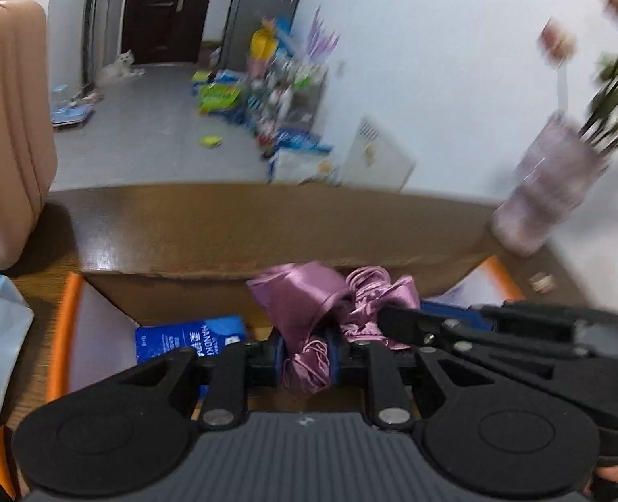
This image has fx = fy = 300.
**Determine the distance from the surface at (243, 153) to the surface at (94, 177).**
99.9 centimeters

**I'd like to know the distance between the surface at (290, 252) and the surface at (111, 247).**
17.4 centimeters

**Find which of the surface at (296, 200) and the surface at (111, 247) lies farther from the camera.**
the surface at (296, 200)

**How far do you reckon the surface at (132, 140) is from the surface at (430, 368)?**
226.5 centimeters

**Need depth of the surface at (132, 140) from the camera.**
176.3 centimeters

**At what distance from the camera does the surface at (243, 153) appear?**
193.0 centimeters

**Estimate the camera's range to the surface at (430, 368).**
7.7 centimeters

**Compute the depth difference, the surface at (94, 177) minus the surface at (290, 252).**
111.9 centimeters

